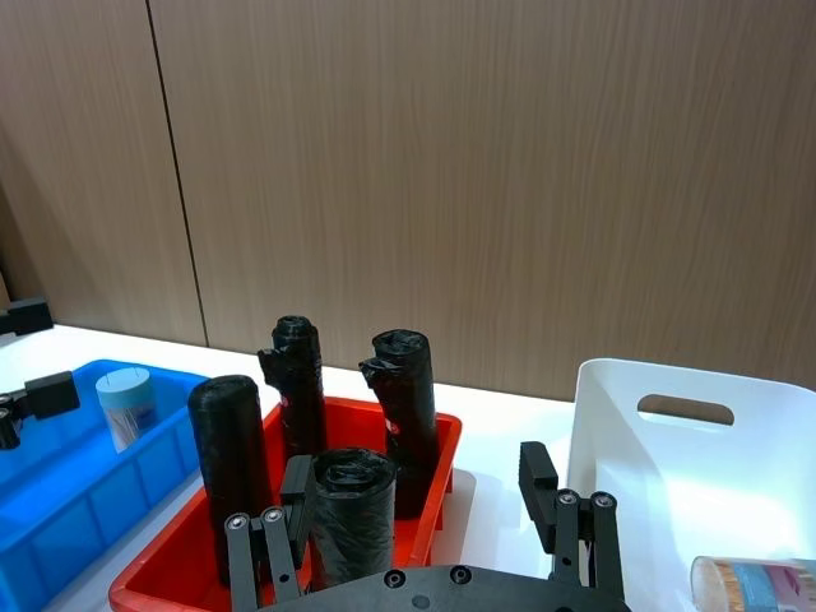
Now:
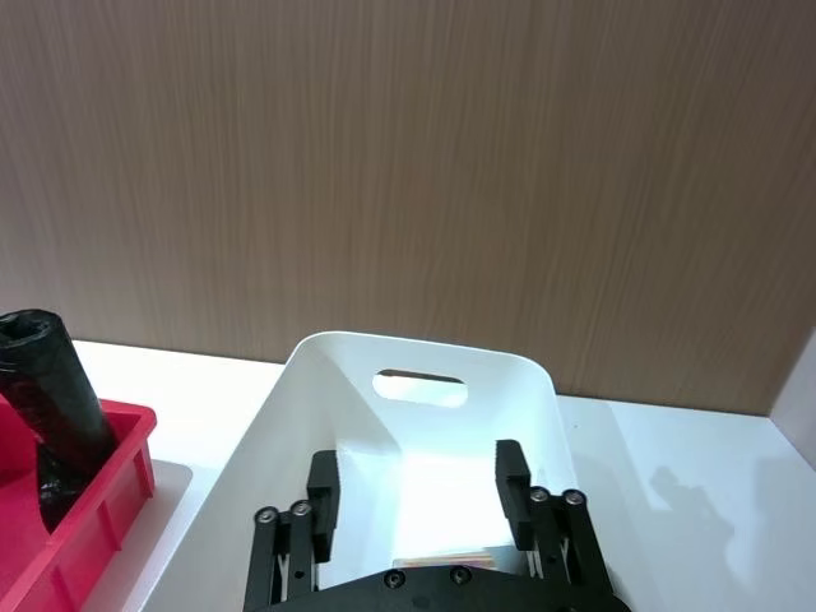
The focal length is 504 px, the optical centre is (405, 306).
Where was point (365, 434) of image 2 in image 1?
[624, 454]
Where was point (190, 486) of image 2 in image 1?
[477, 488]
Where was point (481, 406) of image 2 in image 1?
[749, 432]
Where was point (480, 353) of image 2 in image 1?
[749, 381]
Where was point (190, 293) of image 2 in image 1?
[446, 331]
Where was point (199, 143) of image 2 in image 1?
[472, 206]
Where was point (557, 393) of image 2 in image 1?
hidden
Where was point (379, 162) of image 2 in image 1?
[630, 215]
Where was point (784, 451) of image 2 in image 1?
out of view
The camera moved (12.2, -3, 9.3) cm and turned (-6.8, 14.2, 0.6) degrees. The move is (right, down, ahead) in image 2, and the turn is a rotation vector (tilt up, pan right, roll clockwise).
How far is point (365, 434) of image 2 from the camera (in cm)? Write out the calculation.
In image 1: (624, 454)
Lens distortion: small
Without the rotation = (624, 454) rotated by (6.8, -14.2, -0.6) degrees = (485, 381)
Parallax in x = 485 - 365 = 120 px
Pixels from centre = 485 - 405 = 80 px
Depth = (focal length * move right - pixels from centre * move ahead) / parallax = (504 * 12.2 - 80 * 9.3) / 120 = (6148.8 - 744) / 120 = 5404.8 / 120 = 45.0 cm
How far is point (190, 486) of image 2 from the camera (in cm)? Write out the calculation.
In image 1: (477, 488)
Lens distortion: small
Without the rotation = (477, 488) rotated by (6.8, -14.2, -0.6) degrees = (352, 422)
Parallax in x = 352 - 190 = 162 px
Pixels from centre = 352 - 405 = -53 px
Depth = (focal length * move right - pixels from centre * move ahead) / parallax = (504 * 12.2 - (-53) * 9.3) / 162 = (6148.8 - (-492.9)) / 162 = 6641.7 / 162 = 41.0 cm
